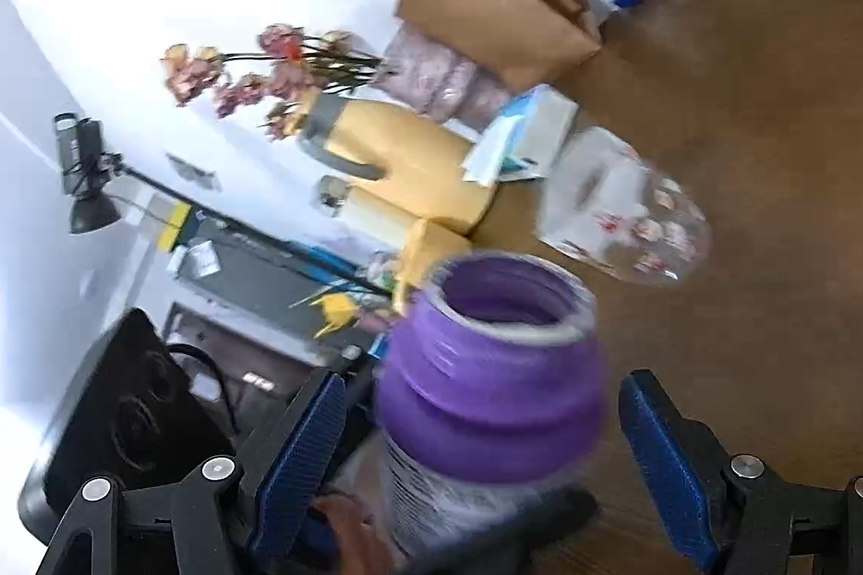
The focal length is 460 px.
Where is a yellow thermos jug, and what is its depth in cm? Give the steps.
Location: (399, 155)
Opposite edges: (375, 195), (415, 113)
Size in pixels = sqrt((415 - 375)**2 + (195 - 113)**2) = 91 px
True size ~ 13.0 cm
Depth = focal length * true size / size in pixels = 460 * 13.0 / 91 = 65.7 cm
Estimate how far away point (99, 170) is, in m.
0.922
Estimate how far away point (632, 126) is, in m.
0.394
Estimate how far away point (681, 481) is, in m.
0.074
